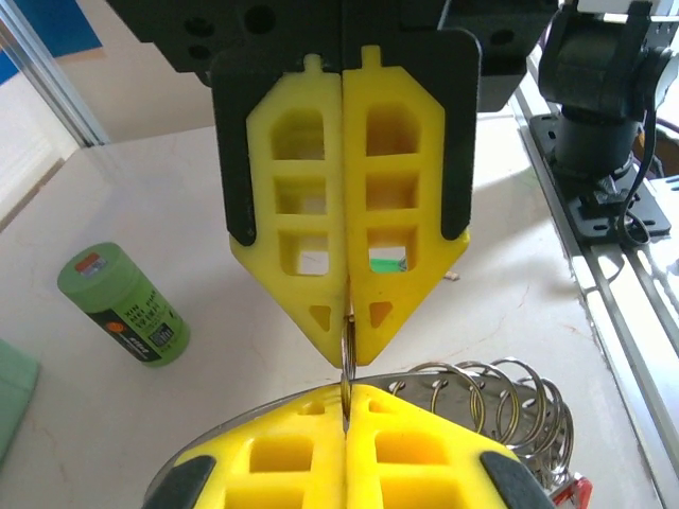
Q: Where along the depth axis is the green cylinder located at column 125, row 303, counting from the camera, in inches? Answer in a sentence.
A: The estimated depth of the green cylinder located at column 125, row 303 from the camera is 12.1 inches.
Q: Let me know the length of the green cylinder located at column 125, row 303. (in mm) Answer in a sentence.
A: In real life, the green cylinder located at column 125, row 303 is about 115 millimeters long.
